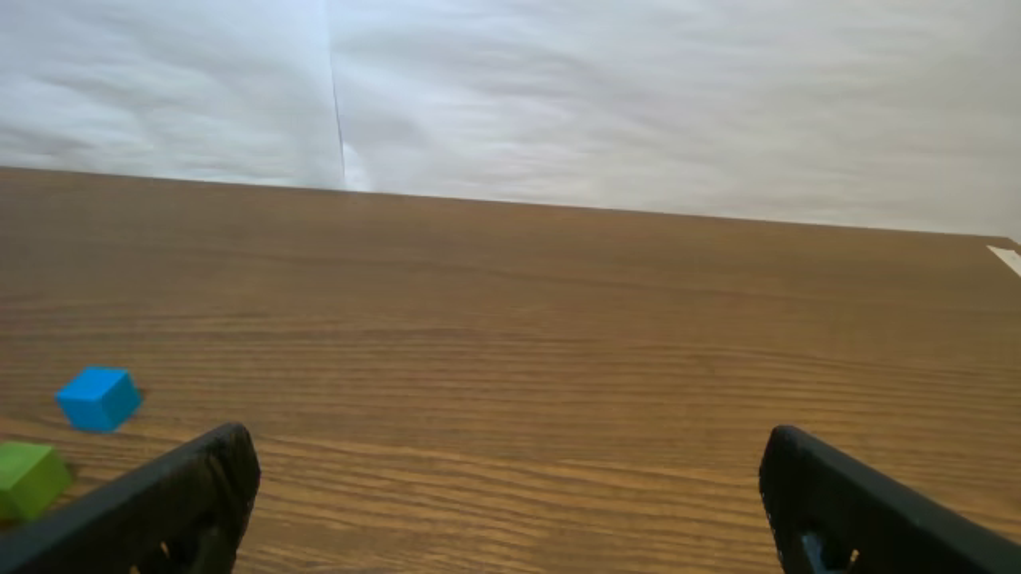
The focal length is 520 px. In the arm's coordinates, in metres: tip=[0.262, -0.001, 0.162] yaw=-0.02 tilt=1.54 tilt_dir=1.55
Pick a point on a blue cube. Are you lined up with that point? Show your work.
Blue cube: at (96, 397)
Spot straight below the gripper: below the image
Offset right in the image ≈ -0.237 m
Offset up in the image ≈ 0.155 m
Image right, in the arm's axes = (cos(yaw), sin(yaw)) = (cos(-0.02), sin(-0.02)) = (1.000, -0.020)
Image up, in the arm's axes = (-sin(yaw), cos(yaw)) = (0.020, 1.000)
Move = offset right × image right + offset up × image up = -0.237 × (1.000, -0.020) + 0.155 × (0.020, 1.000) = (-0.234, 0.160) m
Goal = tip + move = (0.262, -0.001) + (-0.234, 0.160) = (0.028, 0.159) m
Distance to move = √((-0.234)² + 0.160²) = 0.283 m
Lined up (within 0.02 m)? 0.283 ≥ 0.02, so no
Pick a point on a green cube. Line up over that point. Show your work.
Green cube: at (29, 477)
Spot straight below the gripper: below the image
Offset right in the image ≈ -0.231 m
Offset up in the image ≈ 0.100 m
Image right, in the arm's axes = (cos(yaw), sin(yaw)) = (cos(-0.02), sin(-0.02)) = (1.000, -0.020)
Image up, in the arm's axes = (-sin(yaw), cos(yaw)) = (0.020, 1.000)
Move = offset right × image right + offset up × image up = -0.231 × (1.000, -0.020) + 0.100 × (0.020, 1.000) = (-0.229, 0.105) m
Goal = tip + move = (0.262, -0.001) + (-0.229, 0.105) = (0.033, 0.104) m
Distance to move = √((-0.229)² + 0.105²) = 0.252 m
Lined up before the move (within 0.02 m)? 0.252 ≥ 0.02, so no
